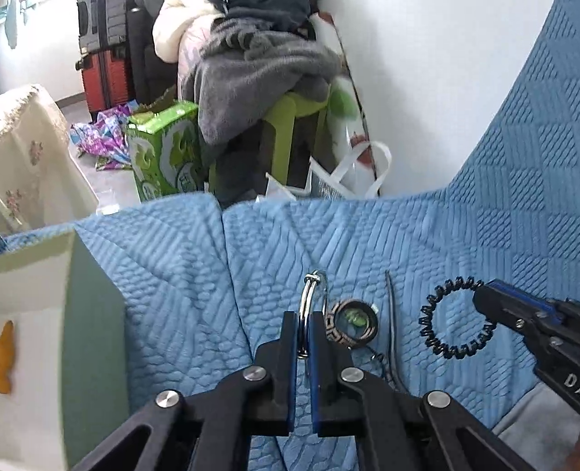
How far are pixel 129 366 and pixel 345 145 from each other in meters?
0.676

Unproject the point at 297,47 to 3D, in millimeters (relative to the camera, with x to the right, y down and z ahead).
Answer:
(11, -390, 488)

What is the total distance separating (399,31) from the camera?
504 millimetres

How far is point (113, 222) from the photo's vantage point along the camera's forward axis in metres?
0.302

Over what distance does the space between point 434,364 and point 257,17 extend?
80.5cm

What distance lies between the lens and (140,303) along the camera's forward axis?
243 millimetres

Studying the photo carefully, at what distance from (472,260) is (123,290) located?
0.456 meters

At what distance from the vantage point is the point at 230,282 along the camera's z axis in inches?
10.60

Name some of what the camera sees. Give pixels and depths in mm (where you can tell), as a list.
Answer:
- orange trinket [3, 358]
- black coiled bracelet [455, 321]
- light-blue quilted cover [510, 230]: 316 mm
- pale-green cardboard box [91, 335]: 150 mm
- thin silver metal hoop [306, 307]

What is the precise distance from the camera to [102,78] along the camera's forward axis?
38.99 inches

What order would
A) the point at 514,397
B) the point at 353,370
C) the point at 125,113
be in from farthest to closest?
the point at 125,113 > the point at 514,397 > the point at 353,370

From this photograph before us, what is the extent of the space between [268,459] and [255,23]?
0.820m

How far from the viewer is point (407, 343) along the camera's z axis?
255 mm

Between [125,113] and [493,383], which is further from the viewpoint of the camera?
[125,113]

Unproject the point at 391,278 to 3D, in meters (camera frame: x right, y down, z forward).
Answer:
(0.118, 0.049, 0.308)

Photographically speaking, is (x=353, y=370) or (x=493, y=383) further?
(x=493, y=383)

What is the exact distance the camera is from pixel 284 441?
18.0 centimetres

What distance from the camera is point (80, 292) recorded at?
0.148 m
